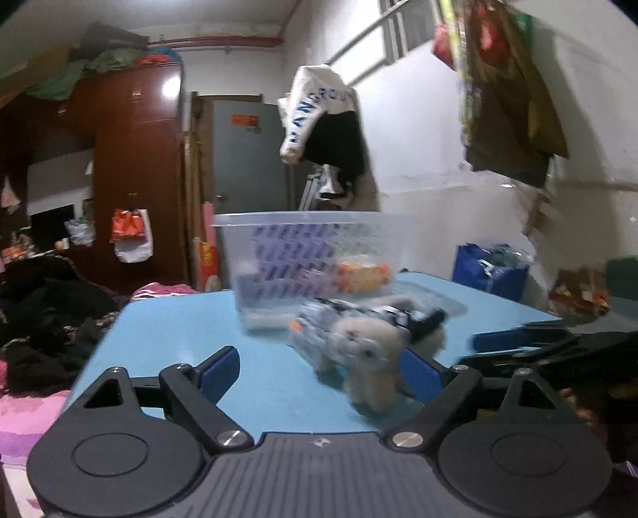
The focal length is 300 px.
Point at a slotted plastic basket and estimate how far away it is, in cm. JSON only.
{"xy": [284, 259], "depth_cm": 37.3}
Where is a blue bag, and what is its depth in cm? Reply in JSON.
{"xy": [475, 270], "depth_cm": 79.5}
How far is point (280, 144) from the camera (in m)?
2.76
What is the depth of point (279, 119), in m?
2.69
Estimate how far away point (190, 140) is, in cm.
250.5
